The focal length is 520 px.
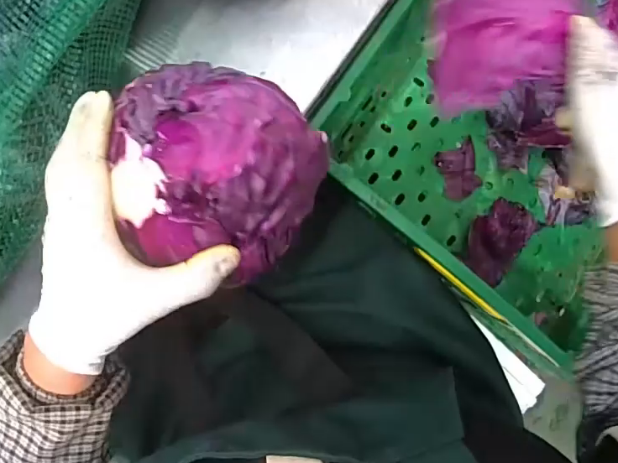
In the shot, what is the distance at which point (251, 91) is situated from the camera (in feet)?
0.921

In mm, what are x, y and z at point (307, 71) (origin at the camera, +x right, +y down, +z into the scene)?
(2, -125, 393)

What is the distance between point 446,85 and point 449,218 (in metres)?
0.298

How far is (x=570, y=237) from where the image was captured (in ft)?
2.040

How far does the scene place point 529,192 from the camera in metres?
0.616

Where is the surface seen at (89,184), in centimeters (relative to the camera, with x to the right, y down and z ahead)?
(-11.9, -2.5, 26.3)

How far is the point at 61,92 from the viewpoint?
12.17 inches

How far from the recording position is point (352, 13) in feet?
1.285

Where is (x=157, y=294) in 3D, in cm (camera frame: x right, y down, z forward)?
(-8.0, 3.5, 26.7)

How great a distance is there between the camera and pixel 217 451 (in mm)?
222

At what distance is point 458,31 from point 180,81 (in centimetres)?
20.5

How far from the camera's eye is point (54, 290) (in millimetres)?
274

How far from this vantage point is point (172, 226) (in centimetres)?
26.8

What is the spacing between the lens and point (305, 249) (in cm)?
45.8
